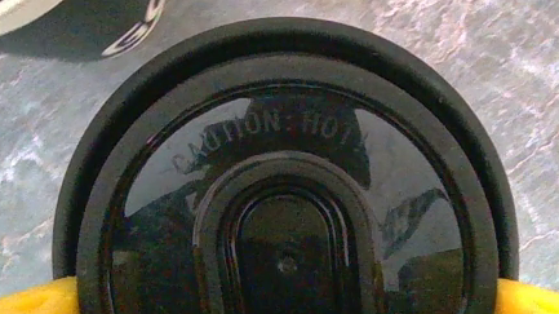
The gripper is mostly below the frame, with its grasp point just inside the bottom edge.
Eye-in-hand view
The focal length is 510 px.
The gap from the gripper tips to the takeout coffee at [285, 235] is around 1.9 centimeters.
